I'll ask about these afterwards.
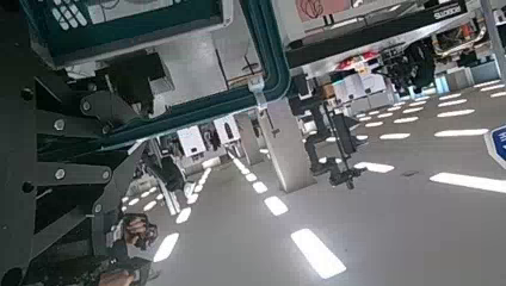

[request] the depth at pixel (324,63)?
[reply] Close to 1.58 metres.
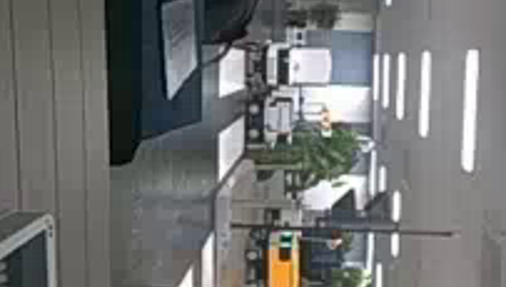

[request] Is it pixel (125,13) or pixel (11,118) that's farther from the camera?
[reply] That would be pixel (125,13).
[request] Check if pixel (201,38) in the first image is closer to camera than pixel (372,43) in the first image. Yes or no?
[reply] No.
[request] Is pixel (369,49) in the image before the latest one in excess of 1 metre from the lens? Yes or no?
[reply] Yes.
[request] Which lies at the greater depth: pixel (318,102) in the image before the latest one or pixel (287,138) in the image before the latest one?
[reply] Pixel (287,138) in the image before the latest one, I'd say.
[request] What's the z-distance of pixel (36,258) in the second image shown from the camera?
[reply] It's about 0.40 metres away.
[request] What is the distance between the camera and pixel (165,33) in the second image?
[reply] The depth is 1.21 metres.
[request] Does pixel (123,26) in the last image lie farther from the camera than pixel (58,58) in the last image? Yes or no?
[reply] Yes.
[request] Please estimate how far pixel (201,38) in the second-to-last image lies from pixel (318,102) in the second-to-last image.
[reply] Close to 1.59 metres.
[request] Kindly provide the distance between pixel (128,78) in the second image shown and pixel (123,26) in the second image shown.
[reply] Best guess: 0.11 metres.
